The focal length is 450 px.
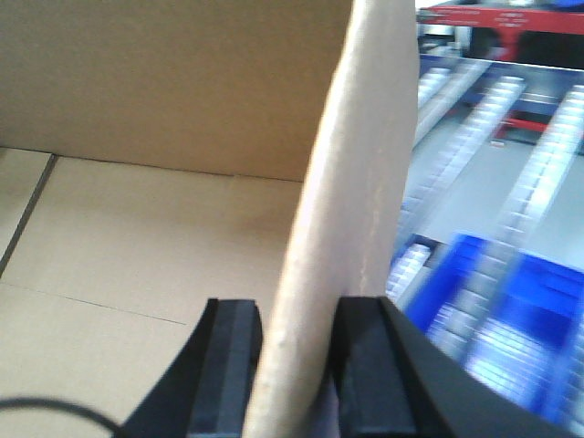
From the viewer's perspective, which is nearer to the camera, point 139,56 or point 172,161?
point 139,56

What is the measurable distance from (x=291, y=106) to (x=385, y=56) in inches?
4.24

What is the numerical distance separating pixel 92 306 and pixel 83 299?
1.1cm

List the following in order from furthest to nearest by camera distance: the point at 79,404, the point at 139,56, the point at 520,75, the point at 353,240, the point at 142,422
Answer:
the point at 520,75 → the point at 79,404 → the point at 139,56 → the point at 353,240 → the point at 142,422

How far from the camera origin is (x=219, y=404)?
0.07 metres

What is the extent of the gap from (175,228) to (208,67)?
16.9 cm

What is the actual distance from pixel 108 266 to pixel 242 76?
0.22 m

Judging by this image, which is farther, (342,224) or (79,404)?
(79,404)

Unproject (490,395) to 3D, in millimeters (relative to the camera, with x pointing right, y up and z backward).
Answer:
(32, -31, -72)

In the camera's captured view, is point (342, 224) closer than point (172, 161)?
Yes

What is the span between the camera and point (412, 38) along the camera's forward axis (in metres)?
0.20

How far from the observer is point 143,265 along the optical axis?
0.36m

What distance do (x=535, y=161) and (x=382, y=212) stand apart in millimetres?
719

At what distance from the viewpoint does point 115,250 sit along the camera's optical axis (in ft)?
1.22

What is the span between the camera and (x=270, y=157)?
1.042 feet

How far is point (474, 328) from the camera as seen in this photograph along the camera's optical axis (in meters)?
0.57

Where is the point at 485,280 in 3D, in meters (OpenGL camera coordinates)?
(0.268, -0.105, -0.617)

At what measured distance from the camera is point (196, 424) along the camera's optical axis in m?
0.07

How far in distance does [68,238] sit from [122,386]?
14.2cm

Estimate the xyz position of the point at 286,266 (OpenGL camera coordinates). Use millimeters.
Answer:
(-1, -12, -87)

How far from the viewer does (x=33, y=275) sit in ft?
1.27

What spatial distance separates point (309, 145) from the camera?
300 millimetres

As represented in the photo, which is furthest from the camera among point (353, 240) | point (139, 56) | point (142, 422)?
point (139, 56)
